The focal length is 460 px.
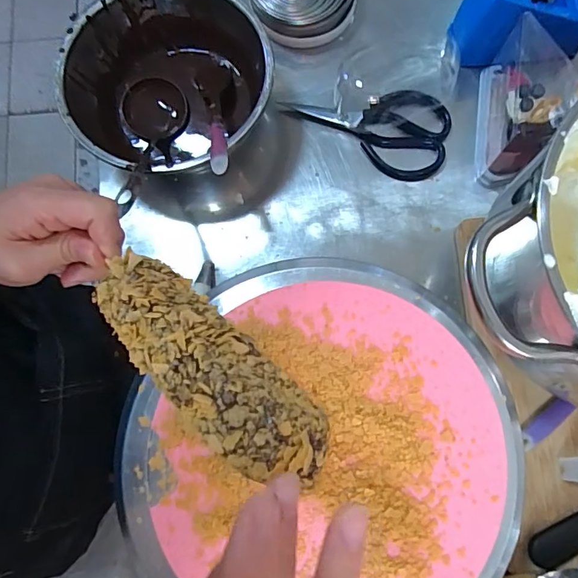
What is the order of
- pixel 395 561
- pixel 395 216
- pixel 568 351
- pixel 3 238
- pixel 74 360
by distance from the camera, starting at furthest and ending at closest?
pixel 395 216
pixel 74 360
pixel 395 561
pixel 3 238
pixel 568 351

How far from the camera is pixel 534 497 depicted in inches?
16.25

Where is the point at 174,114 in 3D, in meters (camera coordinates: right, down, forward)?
(-0.126, -0.195, 0.524)

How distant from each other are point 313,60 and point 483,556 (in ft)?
1.73

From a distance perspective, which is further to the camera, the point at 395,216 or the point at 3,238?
the point at 395,216

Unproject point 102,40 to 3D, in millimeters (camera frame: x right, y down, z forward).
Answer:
(-191, -258, 490)

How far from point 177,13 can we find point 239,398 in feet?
1.54

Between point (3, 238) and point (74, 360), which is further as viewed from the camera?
point (74, 360)

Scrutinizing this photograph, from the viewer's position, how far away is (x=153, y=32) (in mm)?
508

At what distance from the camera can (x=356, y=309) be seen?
1.144ft

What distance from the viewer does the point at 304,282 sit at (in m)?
0.36

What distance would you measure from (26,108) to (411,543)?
154.1 centimetres

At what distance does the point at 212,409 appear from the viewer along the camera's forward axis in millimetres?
187

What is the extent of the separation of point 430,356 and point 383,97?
30.6cm

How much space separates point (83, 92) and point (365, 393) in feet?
1.32

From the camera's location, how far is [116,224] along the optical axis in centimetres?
27.9

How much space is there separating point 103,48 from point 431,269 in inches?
16.45

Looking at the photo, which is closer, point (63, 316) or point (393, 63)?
point (63, 316)

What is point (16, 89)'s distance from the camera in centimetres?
140.3

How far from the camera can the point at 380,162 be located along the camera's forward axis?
50.4cm

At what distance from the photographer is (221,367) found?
19.3 centimetres

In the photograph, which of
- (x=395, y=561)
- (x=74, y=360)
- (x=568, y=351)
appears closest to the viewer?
(x=568, y=351)

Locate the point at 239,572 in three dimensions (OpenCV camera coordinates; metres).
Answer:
(-0.013, 0.077, 0.127)
